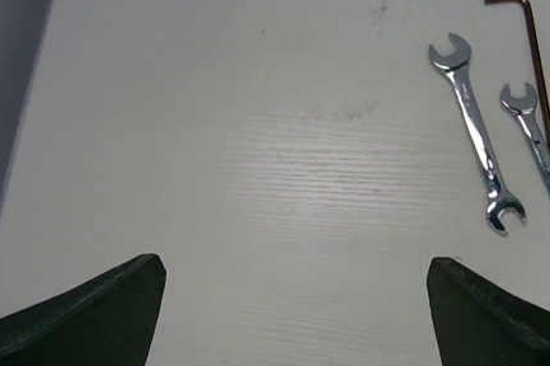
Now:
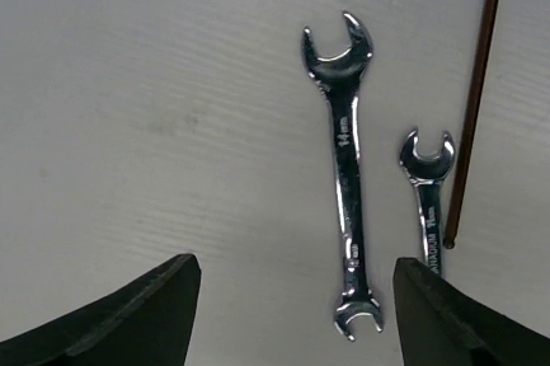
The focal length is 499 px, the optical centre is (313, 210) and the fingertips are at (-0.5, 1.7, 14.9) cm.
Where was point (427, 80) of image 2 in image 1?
[506, 59]
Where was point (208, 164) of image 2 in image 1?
[383, 131]
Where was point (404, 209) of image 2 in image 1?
[514, 132]
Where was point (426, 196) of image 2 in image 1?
[526, 121]
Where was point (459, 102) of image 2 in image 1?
[528, 67]
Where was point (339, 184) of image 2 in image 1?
[469, 122]
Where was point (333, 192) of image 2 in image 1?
[466, 132]
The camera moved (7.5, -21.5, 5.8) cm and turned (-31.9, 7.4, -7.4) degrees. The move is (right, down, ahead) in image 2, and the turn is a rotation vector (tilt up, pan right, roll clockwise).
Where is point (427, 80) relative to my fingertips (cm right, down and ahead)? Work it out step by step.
Match in image 1: (506, 59)
Lens distortion: small
Corrected for the turn = (506, 59) rotated by (31.9, -7.4, 7.4) degrees = (541, -295)
Shift in y = -295 - 80 = -375 px
Pixels from centre = -295 - 210 = -505 px
Depth = (focal length * move down - pixels from centre * move ahead) / shift = (499 * (-21.5) - (-505) * 5.8) / (-375) = (-10728.5 - (-2929)) / (-375) = -7799.5 / (-375) = 20.8 cm
Right of the camera = (x - centre x) * depth / focal length = (427 - 313) * 20.8 / 499 = 4.8 cm
Down from the camera = (y - centre y) * depth / focal length = (80 - 210) * 20.8 / 499 = -5.4 cm
From the fingertips = (right, down, depth) - fingertips = (4.8, -5.4, 20.8) - (-0.5, 1.7, 14.9) = (5.3, -7.1, 5.9) cm
Would closing now pinch that exact spot? no
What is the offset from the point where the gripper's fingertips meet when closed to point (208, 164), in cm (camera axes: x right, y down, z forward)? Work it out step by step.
Match in image 1: (383, 131)
Lens distortion: small
Corrected for the turn = (383, 131) rotated by (31.9, -7.4, 7.4) degrees = (361, -208)
Shift in y = -208 - 164 = -372 px
Pixels from centre = -208 - 210 = -418 px
Depth = (focal length * move down - pixels from centre * move ahead) / shift = (499 * (-21.5) - (-418) * 5.8) / (-372) = (-10728.5 - (-2424.4)) / (-372) = -8304.1 / (-372) = 22.3 cm
Right of the camera = (x - centre x) * depth / focal length = (208 - 313) * 22.3 / 499 = -4.7 cm
Down from the camera = (y - centre y) * depth / focal length = (164 - 210) * 22.3 / 499 = -2.1 cm
From the fingertips = (right, down, depth) - fingertips = (-4.7, -2.1, 22.3) - (-0.5, 1.7, 14.9) = (-4.2, -3.8, 7.4) cm
Would closing now pinch that exact spot? no
